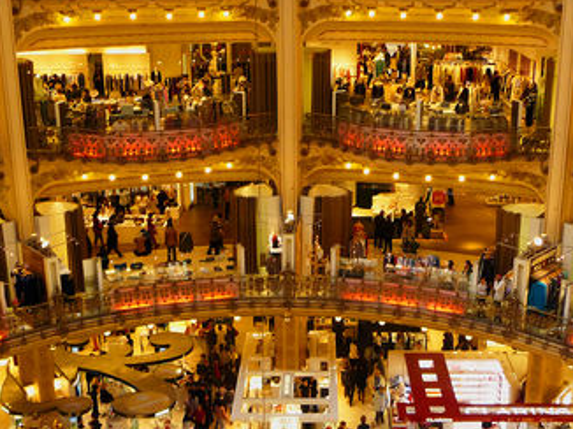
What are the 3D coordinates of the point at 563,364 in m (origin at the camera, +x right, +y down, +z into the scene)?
(7.19, 3.90, 23.03)

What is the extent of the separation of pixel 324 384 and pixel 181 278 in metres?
4.53

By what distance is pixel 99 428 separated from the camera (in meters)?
22.4

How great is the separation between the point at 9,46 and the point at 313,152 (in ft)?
27.4

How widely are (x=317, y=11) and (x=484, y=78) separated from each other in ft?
35.9

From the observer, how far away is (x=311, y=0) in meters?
23.3

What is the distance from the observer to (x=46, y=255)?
22024 millimetres

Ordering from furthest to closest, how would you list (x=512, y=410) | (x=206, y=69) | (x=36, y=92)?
(x=206, y=69) > (x=36, y=92) > (x=512, y=410)

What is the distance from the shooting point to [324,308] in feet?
75.3

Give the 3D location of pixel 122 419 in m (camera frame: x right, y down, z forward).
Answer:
(-4.18, 5.21, 22.49)

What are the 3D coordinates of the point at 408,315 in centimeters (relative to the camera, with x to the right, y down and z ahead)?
(307, 254, 2231)

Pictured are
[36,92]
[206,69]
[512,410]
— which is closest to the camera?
[512,410]

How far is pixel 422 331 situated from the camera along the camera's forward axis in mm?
26450

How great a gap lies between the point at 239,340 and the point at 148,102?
25.7 feet

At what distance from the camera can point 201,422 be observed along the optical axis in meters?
22.8

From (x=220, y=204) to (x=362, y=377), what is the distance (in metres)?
9.80

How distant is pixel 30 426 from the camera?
22.5m

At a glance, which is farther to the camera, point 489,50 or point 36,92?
point 489,50

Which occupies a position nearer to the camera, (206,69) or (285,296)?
(285,296)

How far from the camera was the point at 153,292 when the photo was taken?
22598 mm

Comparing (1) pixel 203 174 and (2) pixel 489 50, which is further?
(2) pixel 489 50

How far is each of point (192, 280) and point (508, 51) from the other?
20.0 metres

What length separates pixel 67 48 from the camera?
2359cm
